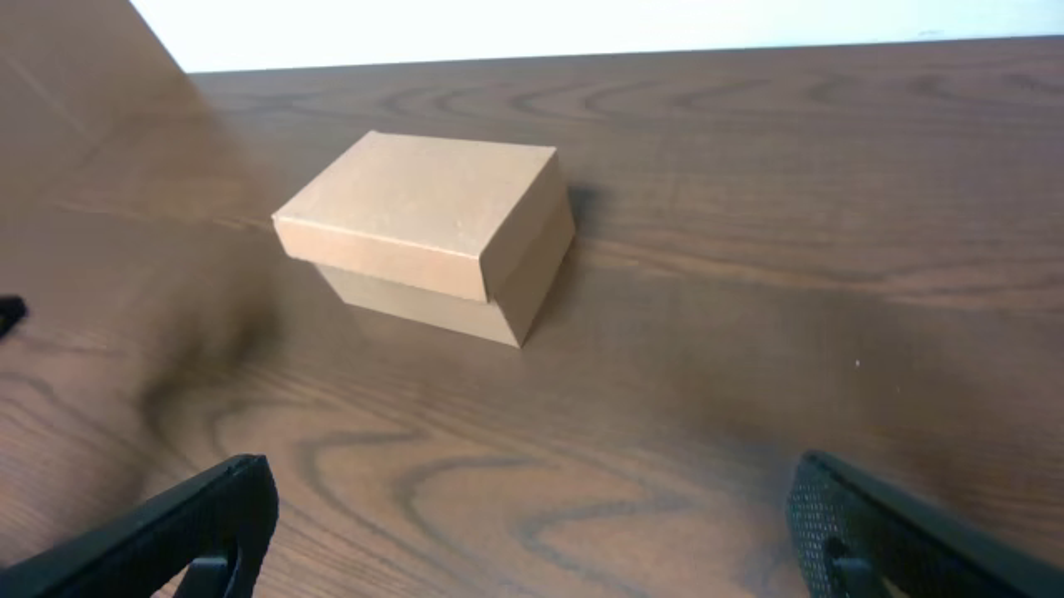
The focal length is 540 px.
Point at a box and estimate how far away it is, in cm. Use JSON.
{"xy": [429, 221], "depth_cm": 38.7}
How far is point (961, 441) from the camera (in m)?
0.33
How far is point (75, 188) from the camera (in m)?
0.80
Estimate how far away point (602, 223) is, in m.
0.51
